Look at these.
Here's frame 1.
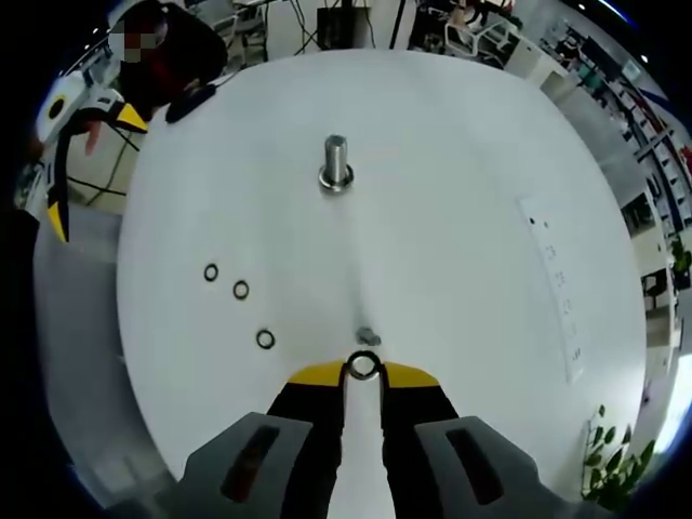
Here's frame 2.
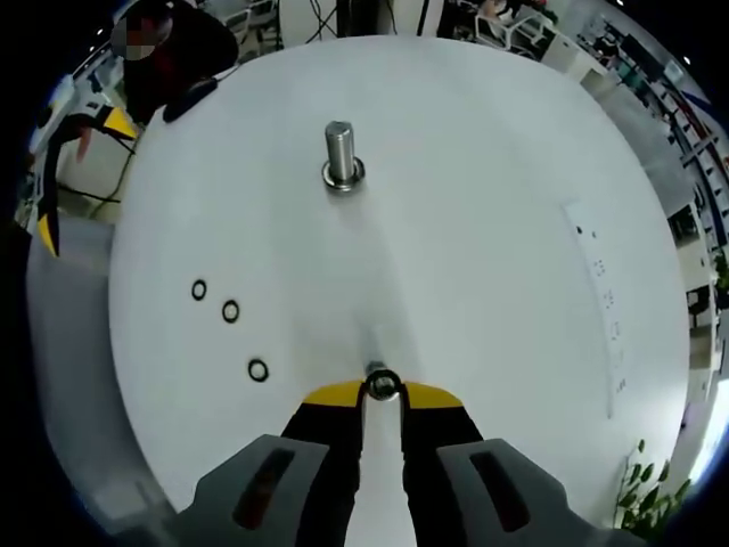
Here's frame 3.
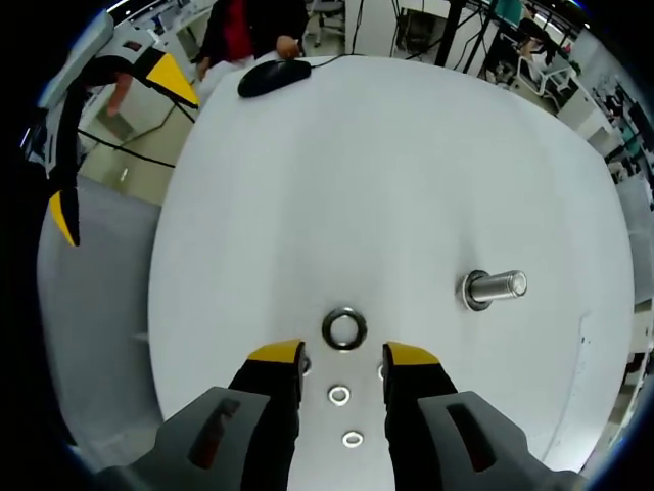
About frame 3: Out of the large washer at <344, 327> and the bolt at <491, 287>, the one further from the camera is the large washer.
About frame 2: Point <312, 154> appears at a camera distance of 20.8 centimetres.
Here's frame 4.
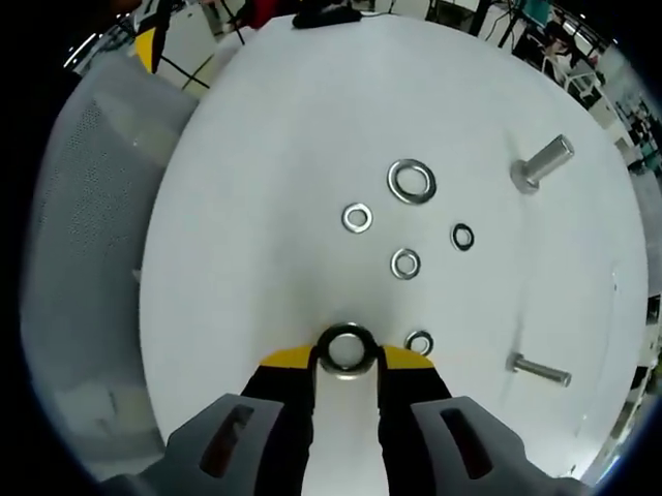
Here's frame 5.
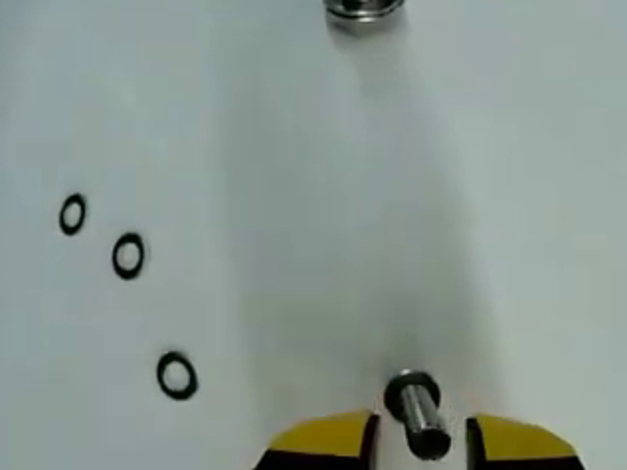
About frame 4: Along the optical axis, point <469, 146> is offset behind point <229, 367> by 2.4 centimetres.
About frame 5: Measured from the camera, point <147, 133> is 17.5 centimetres away.
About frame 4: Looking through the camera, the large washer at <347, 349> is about 12.0 centimetres away.
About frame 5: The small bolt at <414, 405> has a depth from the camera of 12.4 centimetres.
